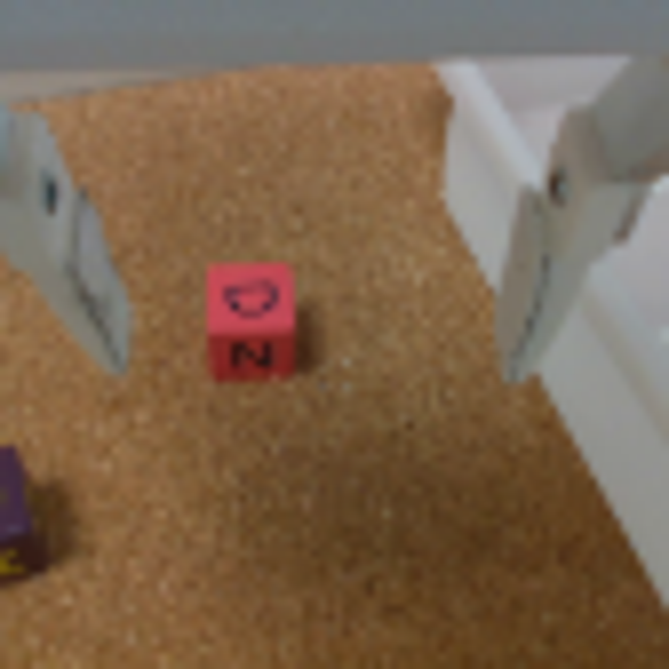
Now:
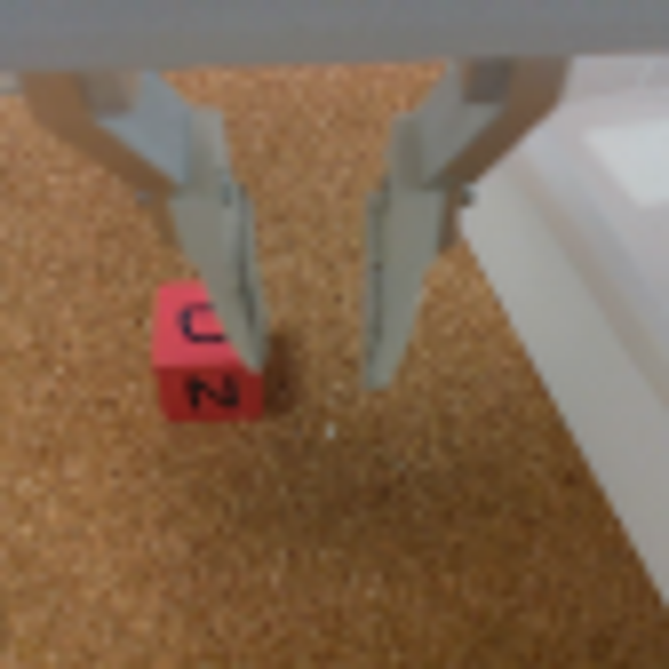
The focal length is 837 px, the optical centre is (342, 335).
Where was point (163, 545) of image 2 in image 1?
[216, 478]
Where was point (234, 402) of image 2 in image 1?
[269, 362]
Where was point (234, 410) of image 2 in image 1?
[269, 369]
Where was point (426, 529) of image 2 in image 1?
[428, 465]
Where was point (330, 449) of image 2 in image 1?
[349, 402]
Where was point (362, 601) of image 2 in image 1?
[378, 521]
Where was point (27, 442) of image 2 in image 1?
[100, 395]
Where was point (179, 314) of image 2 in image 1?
[225, 291]
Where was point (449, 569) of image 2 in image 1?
[447, 496]
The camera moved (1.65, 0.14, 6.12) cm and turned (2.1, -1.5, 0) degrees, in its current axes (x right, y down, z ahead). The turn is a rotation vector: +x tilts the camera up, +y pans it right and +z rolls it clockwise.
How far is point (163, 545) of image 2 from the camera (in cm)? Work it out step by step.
Match in image 1: (216, 478)
Lens distortion: small
With the camera's turn undone = (216, 478) rotated by (-2.1, 1.5, 0) degrees = (238, 509)
Shift in x = 238 - 163 = 75 px
Pixels from centre = 238 - 342 = -104 px
Depth = (focal length * move right - pixels from centre * move ahead) / shift = (837 * 1.65 - (-104) * 6.12) / 75 = (1381.05 - (-636.48)) / 75 = 2017.53 / 75 = 26.9 cm
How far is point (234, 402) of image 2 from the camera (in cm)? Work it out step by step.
Match in image 1: (269, 362)
Lens distortion: small
With the camera's turn undone = (269, 362) rotated by (-2.1, 1.5, 0) degrees = (291, 393)
Shift in x = 291 - 234 = 57 px
Pixels from centre = 291 - 342 = -51 px
Depth = (focal length * move right - pixels from centre * move ahead) / shift = (837 * 1.65 - (-51) * 6.12) / 57 = (1381.05 - (-312.12)) / 57 = 1693.17 / 57 = 29.7 cm
